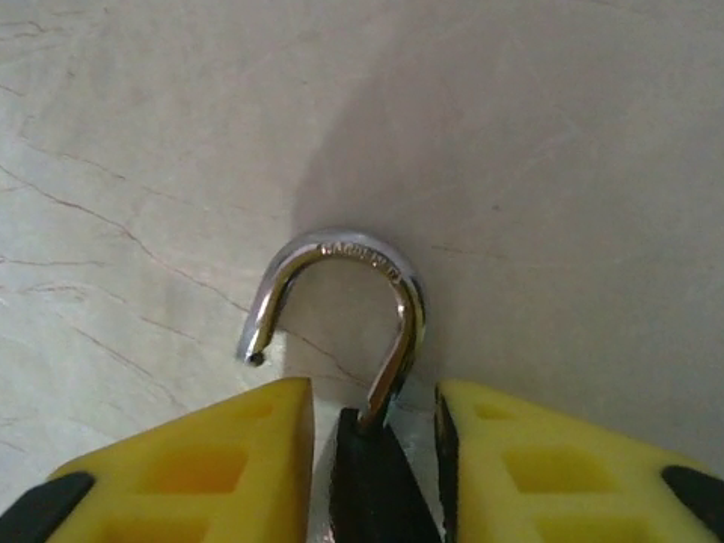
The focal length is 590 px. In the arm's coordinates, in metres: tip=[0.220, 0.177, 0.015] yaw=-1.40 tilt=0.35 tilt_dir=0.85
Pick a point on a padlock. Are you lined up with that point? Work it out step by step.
Padlock: pixel (368, 493)
Spot straight below the gripper: (373, 409)
Gap right in the picture ≈ 0.002 m
Gap up in the picture ≈ -0.004 m
Picture right, in the arm's axes = (cos(yaw), sin(yaw)) = (cos(-1.40), sin(-1.40)) = (0.170, -0.985)
Picture up, in the arm's axes = (-sin(yaw), cos(yaw)) = (0.985, 0.170)
Move = gap right × picture right + gap up × picture up = 0.002 × (0.170, -0.985) + (-0.004) × (0.985, 0.170) = (-0.004, -0.003) m
Target = tip + move = (0.220, 0.177) + (-0.004, -0.003) = (0.216, 0.174) m
Distance to move = √((-0.004)² + (-0.003)²) = 0.005 m
Lined up (within 0.02 m)? 0.005 < 0.02, so yes
